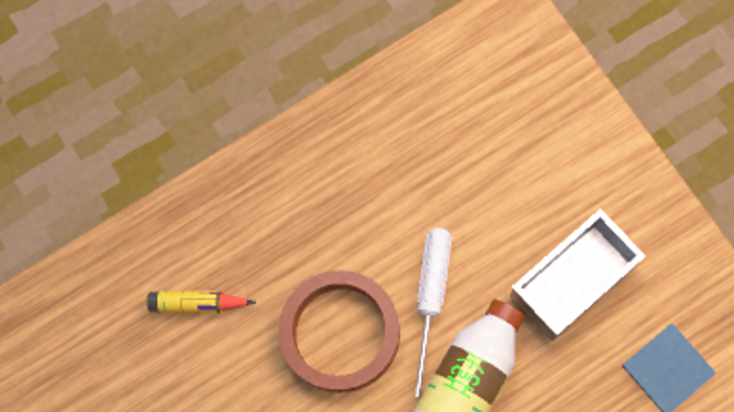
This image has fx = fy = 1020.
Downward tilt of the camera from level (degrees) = 73
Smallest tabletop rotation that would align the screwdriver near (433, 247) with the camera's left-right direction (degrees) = 81
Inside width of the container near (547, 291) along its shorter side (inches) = 1.7
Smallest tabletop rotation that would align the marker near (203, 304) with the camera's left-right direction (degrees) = 1
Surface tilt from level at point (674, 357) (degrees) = 0
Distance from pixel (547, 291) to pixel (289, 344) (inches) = 8.6
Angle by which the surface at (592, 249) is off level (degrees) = 0
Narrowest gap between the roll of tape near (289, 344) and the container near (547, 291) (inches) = 3.8
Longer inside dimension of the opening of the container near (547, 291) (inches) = 3.5
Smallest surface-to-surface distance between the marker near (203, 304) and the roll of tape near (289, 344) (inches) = 1.0
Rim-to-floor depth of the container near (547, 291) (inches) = 1.3
